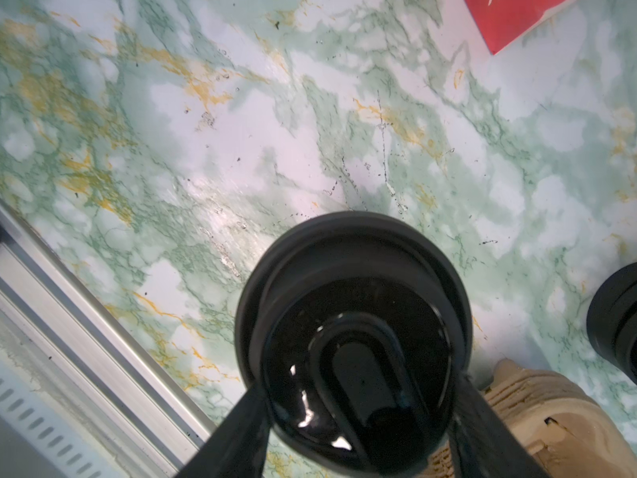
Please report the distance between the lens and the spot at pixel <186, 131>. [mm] 207
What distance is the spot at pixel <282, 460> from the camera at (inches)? 10.2
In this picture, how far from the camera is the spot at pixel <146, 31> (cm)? 19.6
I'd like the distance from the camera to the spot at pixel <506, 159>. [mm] 182
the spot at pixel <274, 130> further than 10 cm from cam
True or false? True.
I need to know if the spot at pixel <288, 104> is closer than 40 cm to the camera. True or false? True.
